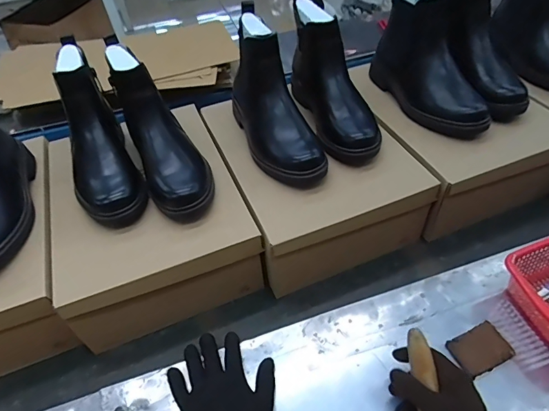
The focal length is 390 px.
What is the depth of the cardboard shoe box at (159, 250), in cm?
62.0
